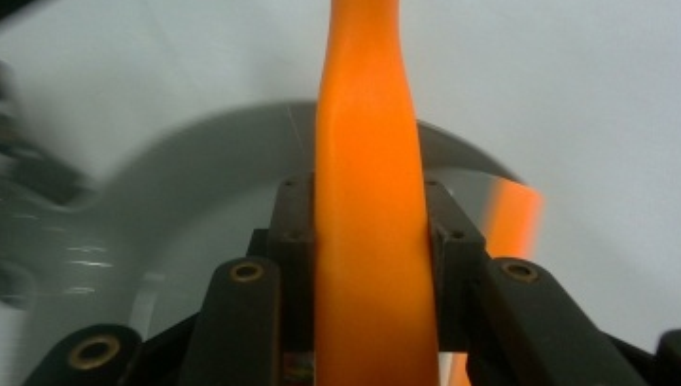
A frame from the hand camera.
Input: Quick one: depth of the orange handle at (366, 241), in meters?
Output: Estimated at 0.082 meters.
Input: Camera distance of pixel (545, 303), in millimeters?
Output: It's 64 millimeters away.
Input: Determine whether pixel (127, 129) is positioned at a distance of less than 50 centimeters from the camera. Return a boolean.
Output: True
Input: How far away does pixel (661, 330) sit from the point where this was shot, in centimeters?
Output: Approximately 13.6 centimeters.
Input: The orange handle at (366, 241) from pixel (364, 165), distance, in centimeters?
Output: roughly 1.7 centimeters
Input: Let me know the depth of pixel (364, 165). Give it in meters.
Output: Roughly 0.088 meters.
